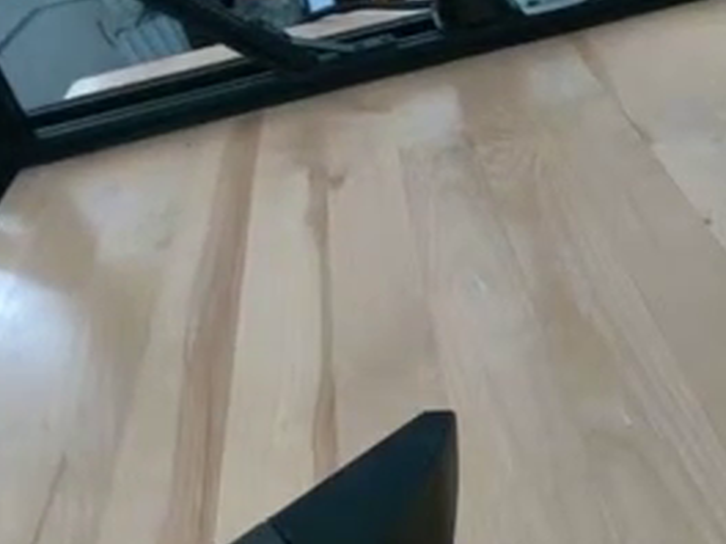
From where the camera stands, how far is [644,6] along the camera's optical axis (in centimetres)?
65.4

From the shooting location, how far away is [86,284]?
530 millimetres

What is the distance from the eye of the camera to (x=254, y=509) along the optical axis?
343 mm

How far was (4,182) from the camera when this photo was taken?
691mm

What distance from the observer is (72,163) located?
2.267ft

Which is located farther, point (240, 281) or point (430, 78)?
point (430, 78)

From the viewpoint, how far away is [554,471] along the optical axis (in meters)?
0.312

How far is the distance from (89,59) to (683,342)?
9.903 feet

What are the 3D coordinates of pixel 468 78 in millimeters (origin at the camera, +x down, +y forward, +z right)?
(-138, 638, 76)

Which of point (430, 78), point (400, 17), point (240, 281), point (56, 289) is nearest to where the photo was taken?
point (240, 281)

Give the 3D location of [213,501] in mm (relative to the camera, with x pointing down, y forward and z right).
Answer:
(87, 353, -55)

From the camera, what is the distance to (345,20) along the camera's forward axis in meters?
0.777

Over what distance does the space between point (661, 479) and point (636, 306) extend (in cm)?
9.9

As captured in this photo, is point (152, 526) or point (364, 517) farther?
point (152, 526)

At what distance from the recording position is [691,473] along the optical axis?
29.2cm

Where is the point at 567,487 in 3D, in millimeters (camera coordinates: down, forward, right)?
(76, 305, 71)

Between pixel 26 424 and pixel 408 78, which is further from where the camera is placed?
pixel 408 78

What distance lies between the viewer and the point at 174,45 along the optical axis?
106.25 inches

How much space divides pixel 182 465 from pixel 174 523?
1.25 inches

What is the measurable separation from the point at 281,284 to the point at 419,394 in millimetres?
129

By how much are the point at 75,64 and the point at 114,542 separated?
2992 millimetres

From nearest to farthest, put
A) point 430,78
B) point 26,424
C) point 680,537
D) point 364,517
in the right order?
point 364,517
point 680,537
point 26,424
point 430,78

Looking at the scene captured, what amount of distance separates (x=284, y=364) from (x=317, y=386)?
27 mm
